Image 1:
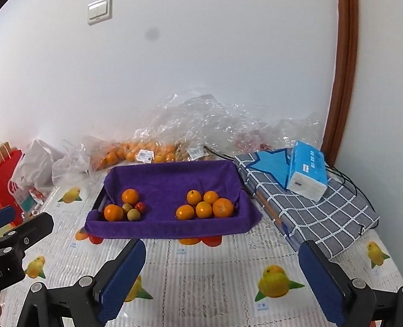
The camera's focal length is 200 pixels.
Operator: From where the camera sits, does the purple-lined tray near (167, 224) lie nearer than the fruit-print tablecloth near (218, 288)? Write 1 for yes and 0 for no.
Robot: 0
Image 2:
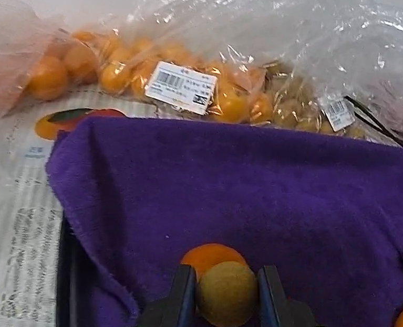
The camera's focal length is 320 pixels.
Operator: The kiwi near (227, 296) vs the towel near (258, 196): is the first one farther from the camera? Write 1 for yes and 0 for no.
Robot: 0
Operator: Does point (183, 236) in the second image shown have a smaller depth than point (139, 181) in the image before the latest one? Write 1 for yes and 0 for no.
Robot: 1
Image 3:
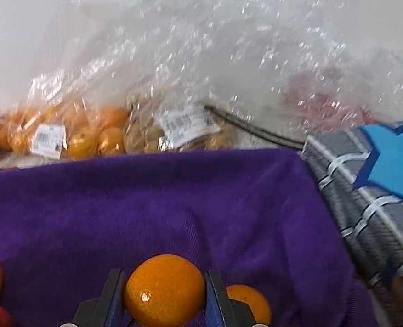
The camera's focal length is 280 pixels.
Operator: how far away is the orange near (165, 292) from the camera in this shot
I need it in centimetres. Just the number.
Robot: 9.5
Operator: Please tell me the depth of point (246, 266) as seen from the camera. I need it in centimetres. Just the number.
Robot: 17.4
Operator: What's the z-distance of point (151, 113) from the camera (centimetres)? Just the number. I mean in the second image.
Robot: 28.1
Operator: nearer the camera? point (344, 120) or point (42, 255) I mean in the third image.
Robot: point (42, 255)
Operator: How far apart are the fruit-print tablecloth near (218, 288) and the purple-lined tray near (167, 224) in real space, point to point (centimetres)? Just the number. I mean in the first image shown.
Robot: 14.4
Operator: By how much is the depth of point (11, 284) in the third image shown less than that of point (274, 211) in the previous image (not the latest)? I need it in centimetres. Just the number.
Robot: 6.5
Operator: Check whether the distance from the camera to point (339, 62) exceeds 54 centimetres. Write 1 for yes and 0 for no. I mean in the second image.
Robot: 0
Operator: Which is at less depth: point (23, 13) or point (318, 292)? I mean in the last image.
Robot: point (318, 292)
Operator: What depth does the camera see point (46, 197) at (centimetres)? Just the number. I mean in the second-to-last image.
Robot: 19.8
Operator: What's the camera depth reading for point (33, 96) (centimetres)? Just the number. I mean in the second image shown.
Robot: 25.8
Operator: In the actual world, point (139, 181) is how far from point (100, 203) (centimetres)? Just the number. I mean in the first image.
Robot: 12.8
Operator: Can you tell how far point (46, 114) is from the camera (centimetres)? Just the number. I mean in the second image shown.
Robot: 25.5
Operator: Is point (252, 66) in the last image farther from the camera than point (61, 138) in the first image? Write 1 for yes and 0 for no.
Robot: 0
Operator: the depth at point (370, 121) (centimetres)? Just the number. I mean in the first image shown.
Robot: 43.3
